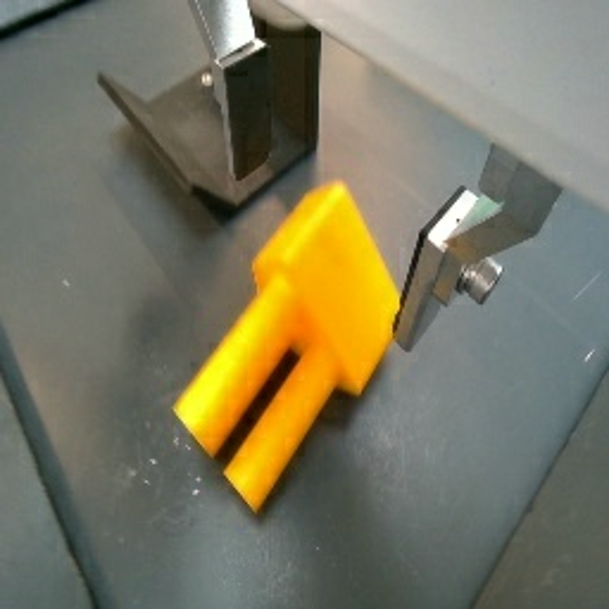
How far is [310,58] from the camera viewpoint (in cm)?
23.6

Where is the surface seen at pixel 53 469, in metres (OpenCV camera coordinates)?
(-0.120, 0.060, 0.181)

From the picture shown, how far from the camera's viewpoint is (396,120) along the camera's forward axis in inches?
11.69

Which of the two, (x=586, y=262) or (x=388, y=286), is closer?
(x=388, y=286)

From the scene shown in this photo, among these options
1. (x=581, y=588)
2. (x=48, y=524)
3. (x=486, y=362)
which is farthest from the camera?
(x=486, y=362)

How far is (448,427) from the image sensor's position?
7.45 inches

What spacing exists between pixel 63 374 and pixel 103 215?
0.298ft

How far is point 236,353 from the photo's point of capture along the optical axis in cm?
15.1

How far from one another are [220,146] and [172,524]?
0.193m

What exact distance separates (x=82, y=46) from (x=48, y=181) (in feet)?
0.465

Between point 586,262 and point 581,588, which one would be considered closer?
point 581,588

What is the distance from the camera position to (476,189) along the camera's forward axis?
263 millimetres

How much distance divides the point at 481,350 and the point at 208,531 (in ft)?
0.525

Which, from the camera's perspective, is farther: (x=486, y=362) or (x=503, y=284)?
(x=503, y=284)

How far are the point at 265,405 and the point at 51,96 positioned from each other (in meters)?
0.285

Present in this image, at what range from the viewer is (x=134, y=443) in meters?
0.186

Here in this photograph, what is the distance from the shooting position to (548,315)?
0.217m

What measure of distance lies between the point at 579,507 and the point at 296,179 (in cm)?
21.0

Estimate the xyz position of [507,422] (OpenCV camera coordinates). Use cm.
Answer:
(10.8, 4.4, 19.0)

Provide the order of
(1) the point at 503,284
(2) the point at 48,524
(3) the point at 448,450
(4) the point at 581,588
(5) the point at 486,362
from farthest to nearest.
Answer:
(1) the point at 503,284 > (5) the point at 486,362 > (3) the point at 448,450 > (2) the point at 48,524 > (4) the point at 581,588

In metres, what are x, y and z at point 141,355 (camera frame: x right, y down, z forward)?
(-0.087, 0.020, 0.208)

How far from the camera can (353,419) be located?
0.191 m

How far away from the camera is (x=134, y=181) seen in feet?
0.881
